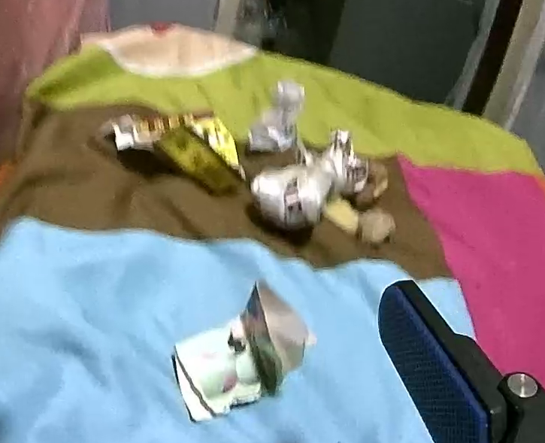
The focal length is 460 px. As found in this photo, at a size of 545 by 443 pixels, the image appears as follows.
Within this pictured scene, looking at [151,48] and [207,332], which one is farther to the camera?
[151,48]

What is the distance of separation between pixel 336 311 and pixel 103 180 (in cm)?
13.8

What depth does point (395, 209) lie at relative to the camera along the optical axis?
0.310m

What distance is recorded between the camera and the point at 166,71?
0.372 meters

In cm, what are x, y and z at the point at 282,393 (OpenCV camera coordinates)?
(0.6, 6.9, 17.8)

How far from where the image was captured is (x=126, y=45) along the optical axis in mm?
354

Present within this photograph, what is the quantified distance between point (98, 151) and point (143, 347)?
12.9cm

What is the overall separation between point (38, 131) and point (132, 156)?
0.059 metres

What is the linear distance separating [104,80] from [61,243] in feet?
0.598

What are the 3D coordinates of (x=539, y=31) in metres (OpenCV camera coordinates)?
(0.661, -0.409, 0.898)

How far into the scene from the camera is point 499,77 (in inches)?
39.70

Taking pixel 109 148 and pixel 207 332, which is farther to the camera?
pixel 109 148

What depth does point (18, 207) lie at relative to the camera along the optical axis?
20.2cm

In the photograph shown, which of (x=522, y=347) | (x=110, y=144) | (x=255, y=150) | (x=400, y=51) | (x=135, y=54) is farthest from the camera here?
(x=400, y=51)

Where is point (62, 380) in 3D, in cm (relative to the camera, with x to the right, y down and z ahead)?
(-7.5, 6.2, 15.3)

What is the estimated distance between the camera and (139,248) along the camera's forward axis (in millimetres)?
209

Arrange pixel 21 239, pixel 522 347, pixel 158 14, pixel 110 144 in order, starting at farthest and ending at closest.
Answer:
pixel 158 14
pixel 110 144
pixel 522 347
pixel 21 239

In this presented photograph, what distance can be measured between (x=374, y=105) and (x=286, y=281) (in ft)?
0.971

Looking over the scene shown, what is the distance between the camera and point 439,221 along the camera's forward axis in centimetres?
30.9

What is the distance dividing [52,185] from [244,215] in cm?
10.5

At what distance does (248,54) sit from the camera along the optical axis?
46.4cm

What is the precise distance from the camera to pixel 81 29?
47.1cm

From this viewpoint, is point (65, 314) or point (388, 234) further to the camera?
point (388, 234)
